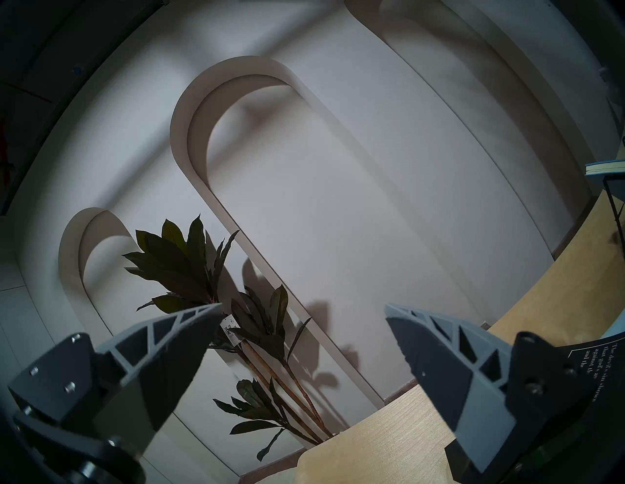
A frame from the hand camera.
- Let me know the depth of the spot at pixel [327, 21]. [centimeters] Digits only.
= 114
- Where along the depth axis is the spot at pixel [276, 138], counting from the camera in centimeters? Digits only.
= 138
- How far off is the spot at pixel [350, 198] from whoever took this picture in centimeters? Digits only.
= 135
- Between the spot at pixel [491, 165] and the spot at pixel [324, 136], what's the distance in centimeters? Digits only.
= 91
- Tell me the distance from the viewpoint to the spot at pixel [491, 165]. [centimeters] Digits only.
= 109
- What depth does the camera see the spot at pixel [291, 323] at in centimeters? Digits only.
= 122
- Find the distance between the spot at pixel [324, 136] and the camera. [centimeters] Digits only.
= 135
